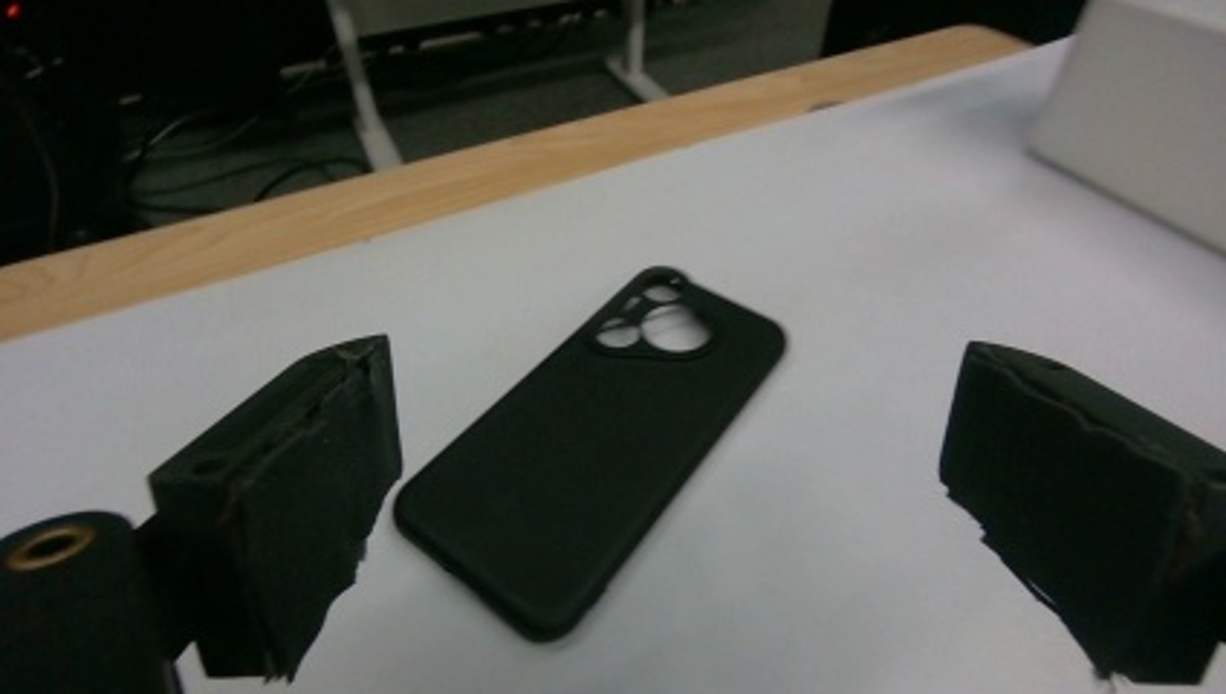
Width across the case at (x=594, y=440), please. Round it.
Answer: 8 cm
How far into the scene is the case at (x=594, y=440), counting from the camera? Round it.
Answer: 23 cm
